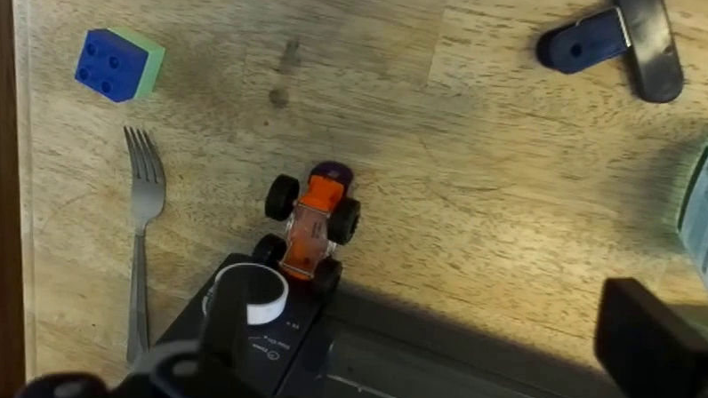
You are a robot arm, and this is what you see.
From where the picture was taken, the toy car seen at <311, 227> is about 0.401 m away.
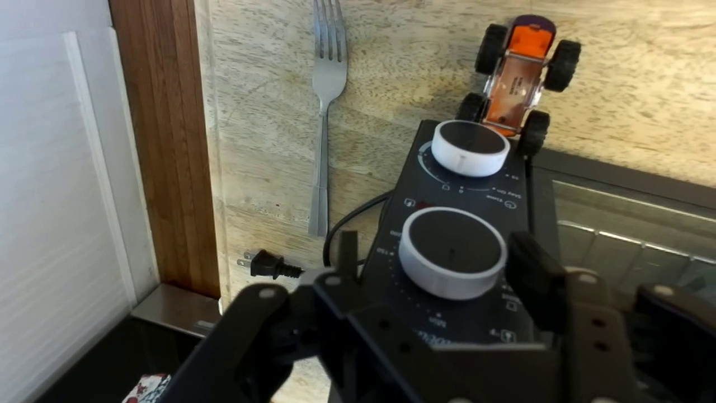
From where the picture was taken, the metal fork seen at <321, 134> is about 0.324 m away.
